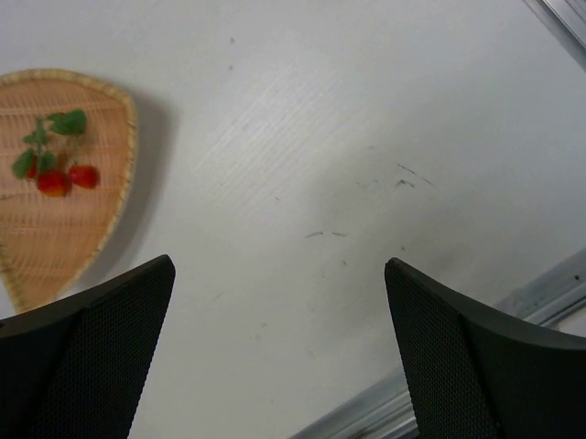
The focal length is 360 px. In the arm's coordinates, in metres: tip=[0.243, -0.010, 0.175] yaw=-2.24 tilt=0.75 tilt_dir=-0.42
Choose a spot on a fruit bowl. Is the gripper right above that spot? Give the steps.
Fruit bowl: pixel (51, 237)
Spot straight below the gripper: (330, 214)
Gap right in the image ≈ -0.272 m
Gap up in the image ≈ -0.030 m
Image right, in the arm's axes = (cos(yaw), sin(yaw)) = (cos(-2.24), sin(-2.24)) = (-0.620, -0.784)
Image up, in the arm's axes = (-sin(yaw), cos(yaw)) = (0.784, -0.620)
Move = gap right × image right + gap up × image up = -0.272 × (-0.620, -0.784) + (-0.030) × (0.784, -0.620) = (0.145, 0.232) m
Target = tip + move = (0.243, -0.010) + (0.145, 0.232) = (0.388, 0.222) m
Length of the move = √(0.145² + 0.232²) = 0.274 m
Lined up (within 0.02 m)? 0.274 ≥ 0.02, so no
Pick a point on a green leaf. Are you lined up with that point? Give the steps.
Green leaf: pixel (21, 166)
Spot straight below the gripper: (330, 214)
Gap right in the image ≈ -0.269 m
Gap up in the image ≈ 0.039 m
Image right, in the arm's axes = (cos(yaw), sin(yaw)) = (cos(-2.24), sin(-2.24)) = (-0.620, -0.784)
Image up, in the arm's axes = (-sin(yaw), cos(yaw)) = (0.784, -0.620)
Move = gap right × image right + gap up × image up = -0.269 × (-0.620, -0.784) + 0.039 × (0.784, -0.620) = (0.197, 0.187) m
Target = tip + move = (0.243, -0.010) + (0.197, 0.187) = (0.440, 0.177) m
Length of the move = √(0.197² + 0.187²) = 0.272 m
Lined up (within 0.02 m)? 0.272 ≥ 0.02, so no
